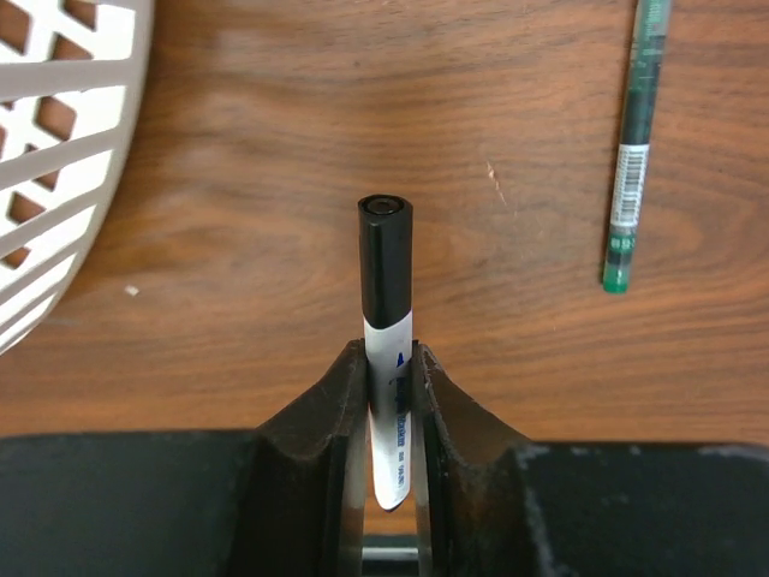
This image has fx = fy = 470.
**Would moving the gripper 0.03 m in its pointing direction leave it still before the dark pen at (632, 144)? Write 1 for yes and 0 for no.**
1

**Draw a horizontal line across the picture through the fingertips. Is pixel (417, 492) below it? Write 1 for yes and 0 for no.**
1

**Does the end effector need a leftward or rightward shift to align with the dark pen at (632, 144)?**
Right

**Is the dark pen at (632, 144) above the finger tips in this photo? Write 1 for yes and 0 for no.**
1

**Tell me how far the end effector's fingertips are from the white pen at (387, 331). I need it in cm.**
3.5 cm

